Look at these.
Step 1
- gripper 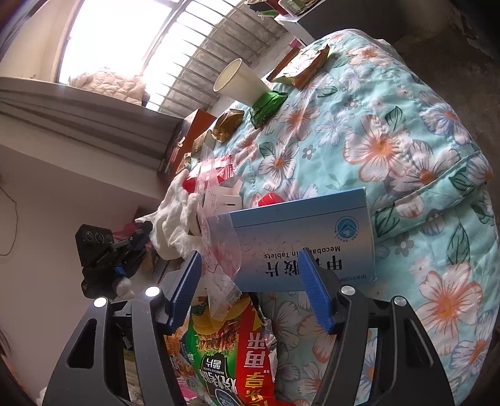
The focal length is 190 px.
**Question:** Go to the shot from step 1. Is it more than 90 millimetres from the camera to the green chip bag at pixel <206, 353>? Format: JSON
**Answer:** {"value": true}

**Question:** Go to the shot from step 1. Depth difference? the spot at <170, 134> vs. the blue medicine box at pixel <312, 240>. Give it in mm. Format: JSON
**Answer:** {"value_mm": 1257}

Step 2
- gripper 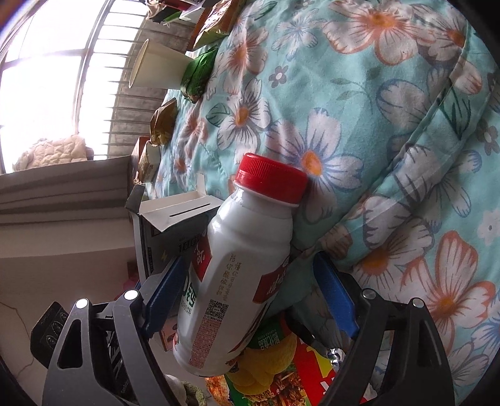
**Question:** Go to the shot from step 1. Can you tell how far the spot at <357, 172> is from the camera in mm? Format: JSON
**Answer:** {"value_mm": 147}

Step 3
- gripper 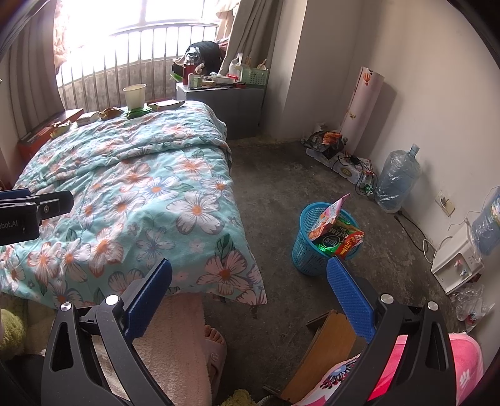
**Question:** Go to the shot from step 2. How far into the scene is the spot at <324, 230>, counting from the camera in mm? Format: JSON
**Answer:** {"value_mm": 103}

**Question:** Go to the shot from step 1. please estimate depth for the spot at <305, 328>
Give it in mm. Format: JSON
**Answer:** {"value_mm": 156}

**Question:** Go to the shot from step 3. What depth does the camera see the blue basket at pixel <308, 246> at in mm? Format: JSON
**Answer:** {"value_mm": 614}

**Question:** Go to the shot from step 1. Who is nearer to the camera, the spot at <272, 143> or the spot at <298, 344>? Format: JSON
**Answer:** {"value": "spot at <298, 344>"}

